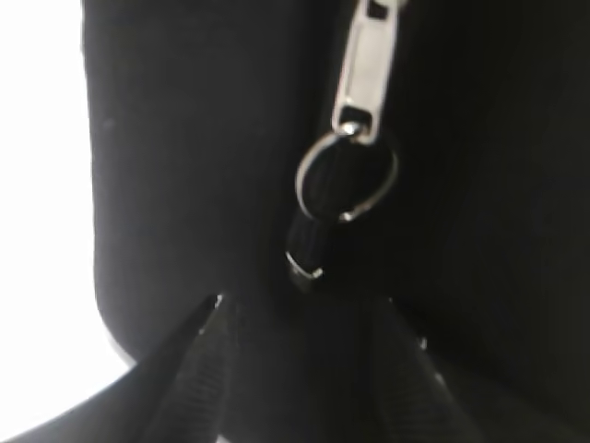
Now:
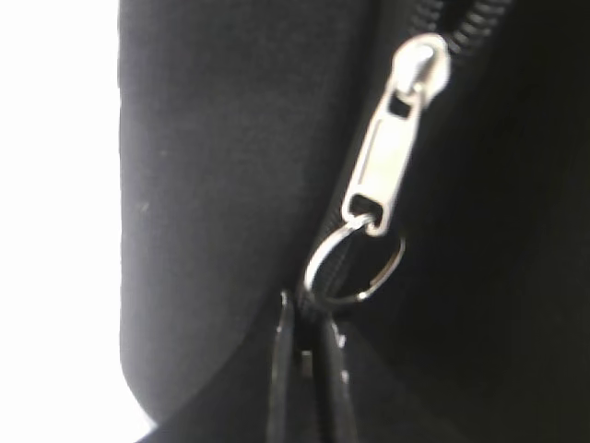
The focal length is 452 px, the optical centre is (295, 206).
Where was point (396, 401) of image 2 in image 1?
on the gripper
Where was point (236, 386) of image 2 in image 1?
on the gripper
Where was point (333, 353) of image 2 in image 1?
on the gripper
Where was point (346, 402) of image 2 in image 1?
on the gripper
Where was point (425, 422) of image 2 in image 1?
on the gripper
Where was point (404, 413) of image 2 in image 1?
on the gripper
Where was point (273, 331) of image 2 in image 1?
on the gripper
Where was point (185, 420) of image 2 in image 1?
on the gripper
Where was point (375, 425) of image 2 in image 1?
on the gripper
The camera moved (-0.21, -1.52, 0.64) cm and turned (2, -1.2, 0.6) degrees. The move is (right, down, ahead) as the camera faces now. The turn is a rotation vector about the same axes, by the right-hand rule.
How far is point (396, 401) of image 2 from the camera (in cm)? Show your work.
Match in image 1: it moves with the camera, so can't triangulate
Depth ≈ 7.2 cm
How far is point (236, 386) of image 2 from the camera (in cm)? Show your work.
Match in image 1: it moves with the camera, so can't triangulate
Depth ≈ 7.6 cm
